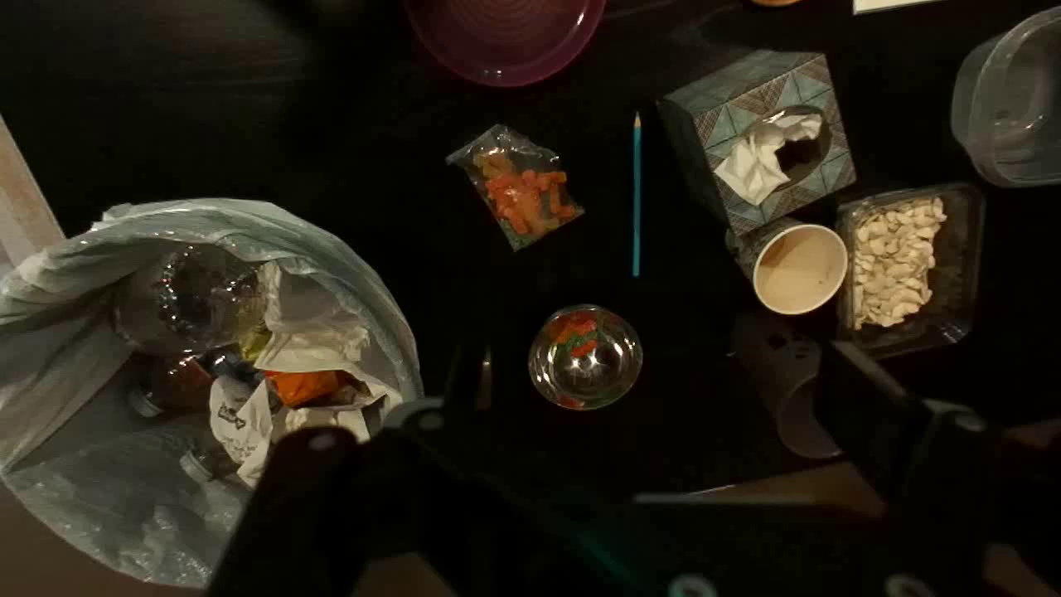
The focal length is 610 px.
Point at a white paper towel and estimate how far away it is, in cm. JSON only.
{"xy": [749, 168], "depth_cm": 50.2}
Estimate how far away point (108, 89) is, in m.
0.562
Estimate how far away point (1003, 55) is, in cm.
52.8
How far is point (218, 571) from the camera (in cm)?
8.1
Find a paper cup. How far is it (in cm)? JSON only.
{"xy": [790, 251], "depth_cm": 59.7}
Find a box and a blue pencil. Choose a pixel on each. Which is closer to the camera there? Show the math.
Box: pixel (772, 81), depth ≈ 47.7 cm
Blue pencil: pixel (639, 162), depth ≈ 62.2 cm
Compare the depths: 47.7 < 62.2
Answer: box
